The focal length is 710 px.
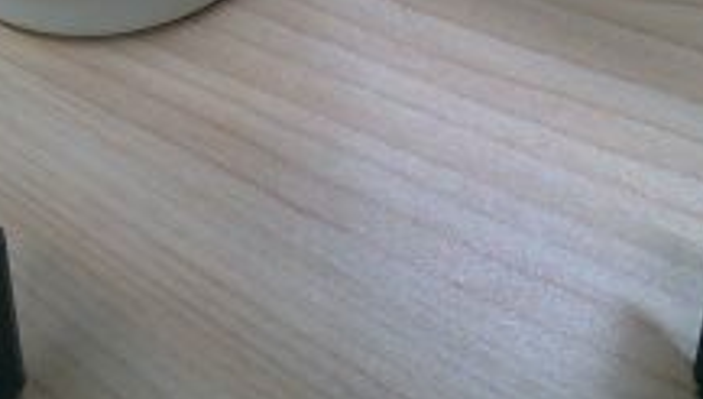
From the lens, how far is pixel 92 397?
9.2 centimetres

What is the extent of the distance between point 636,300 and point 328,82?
0.189 ft

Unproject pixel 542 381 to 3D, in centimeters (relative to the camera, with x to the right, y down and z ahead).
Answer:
(2.6, 2.5, 9.8)

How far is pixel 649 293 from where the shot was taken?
0.105 metres

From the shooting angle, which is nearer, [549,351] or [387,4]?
[549,351]

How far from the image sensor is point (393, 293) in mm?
102

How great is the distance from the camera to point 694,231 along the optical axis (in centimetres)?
11.0

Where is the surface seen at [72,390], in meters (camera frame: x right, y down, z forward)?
(-0.038, 0.026, 0.092)

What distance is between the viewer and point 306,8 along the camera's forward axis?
0.125 meters

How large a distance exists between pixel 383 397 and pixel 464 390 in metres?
0.011

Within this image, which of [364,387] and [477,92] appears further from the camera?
[477,92]

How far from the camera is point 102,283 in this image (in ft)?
0.326

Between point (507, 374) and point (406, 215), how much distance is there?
27 millimetres

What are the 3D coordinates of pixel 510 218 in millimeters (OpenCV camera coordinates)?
(24, 3, 109)

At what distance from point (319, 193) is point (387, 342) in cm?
2.5

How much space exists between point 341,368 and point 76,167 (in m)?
0.052

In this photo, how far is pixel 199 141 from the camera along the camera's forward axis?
0.365 feet

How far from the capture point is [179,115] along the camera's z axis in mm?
113

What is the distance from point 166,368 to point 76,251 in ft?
0.075

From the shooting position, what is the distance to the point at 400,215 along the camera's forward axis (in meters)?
0.108
